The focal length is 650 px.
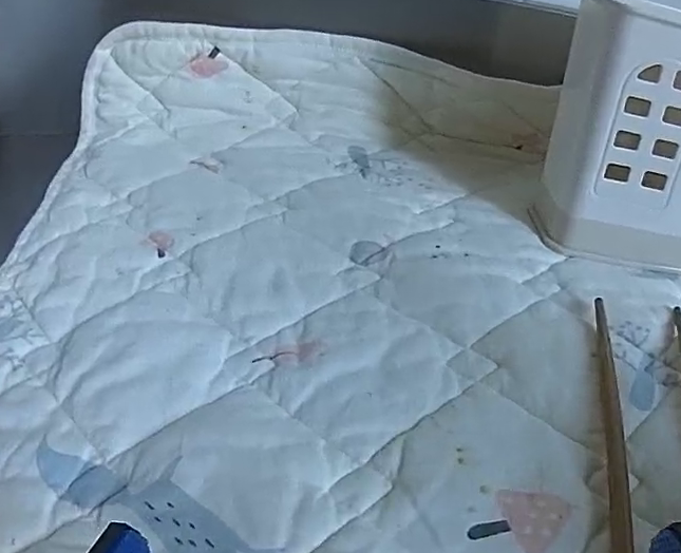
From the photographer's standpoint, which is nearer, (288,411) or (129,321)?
(288,411)

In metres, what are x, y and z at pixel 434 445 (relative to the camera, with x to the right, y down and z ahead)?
(0.033, 0.059, 0.222)

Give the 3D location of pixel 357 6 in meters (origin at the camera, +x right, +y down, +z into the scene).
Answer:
(0.009, -0.187, 0.425)

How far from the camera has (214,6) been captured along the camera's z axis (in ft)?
1.40

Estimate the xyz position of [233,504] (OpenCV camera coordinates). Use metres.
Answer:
(-0.035, 0.071, 0.195)

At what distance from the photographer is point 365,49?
16.77 inches

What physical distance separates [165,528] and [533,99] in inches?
14.21

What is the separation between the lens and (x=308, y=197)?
1.223 ft

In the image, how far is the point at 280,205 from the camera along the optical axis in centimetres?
36.5

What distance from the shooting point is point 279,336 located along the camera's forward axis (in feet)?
0.88

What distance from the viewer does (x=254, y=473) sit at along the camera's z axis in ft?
0.68

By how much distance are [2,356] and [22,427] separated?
0.04 m

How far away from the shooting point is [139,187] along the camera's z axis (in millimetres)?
374

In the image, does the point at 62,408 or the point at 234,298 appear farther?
the point at 234,298

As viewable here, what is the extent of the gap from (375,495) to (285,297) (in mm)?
114

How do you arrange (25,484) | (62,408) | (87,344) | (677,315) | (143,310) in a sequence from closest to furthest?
1. (25,484)
2. (62,408)
3. (87,344)
4. (143,310)
5. (677,315)

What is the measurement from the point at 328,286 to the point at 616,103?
0.17 m

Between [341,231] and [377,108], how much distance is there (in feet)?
0.46

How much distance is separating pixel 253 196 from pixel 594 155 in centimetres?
18.9

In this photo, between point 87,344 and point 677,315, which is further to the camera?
point 677,315

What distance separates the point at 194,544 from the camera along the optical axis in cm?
18.1

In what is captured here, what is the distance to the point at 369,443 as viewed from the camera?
0.726ft

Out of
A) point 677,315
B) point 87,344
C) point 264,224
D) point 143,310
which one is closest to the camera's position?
point 87,344
